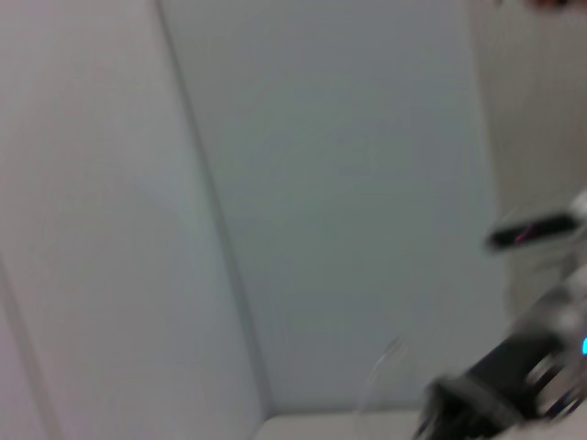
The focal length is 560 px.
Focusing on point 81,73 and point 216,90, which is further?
point 216,90

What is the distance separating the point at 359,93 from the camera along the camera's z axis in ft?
2.474

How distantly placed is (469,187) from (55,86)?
0.524 meters

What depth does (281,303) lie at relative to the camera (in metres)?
0.868

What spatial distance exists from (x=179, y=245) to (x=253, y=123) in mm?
202

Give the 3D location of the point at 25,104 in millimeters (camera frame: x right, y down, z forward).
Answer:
(-259, -117, 558)

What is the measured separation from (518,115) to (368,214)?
0.295m

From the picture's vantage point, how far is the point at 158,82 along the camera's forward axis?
77.6 cm

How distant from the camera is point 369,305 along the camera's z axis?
2.734ft

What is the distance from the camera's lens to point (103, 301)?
62.6 centimetres

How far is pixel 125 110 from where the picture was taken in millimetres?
704

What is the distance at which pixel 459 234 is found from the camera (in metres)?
0.774

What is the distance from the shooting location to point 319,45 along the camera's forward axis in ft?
2.452

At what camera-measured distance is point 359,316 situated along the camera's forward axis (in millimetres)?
842

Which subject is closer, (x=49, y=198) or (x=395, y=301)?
(x=49, y=198)

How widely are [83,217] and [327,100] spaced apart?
35.6 cm

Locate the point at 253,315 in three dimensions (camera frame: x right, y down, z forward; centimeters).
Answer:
(-5.3, 14.8, 88.4)

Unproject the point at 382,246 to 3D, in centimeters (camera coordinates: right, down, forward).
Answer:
(13.7, 3.4, 80.6)

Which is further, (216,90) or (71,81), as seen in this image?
(216,90)

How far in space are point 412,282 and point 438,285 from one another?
1.45 inches

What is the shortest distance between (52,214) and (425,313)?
519mm
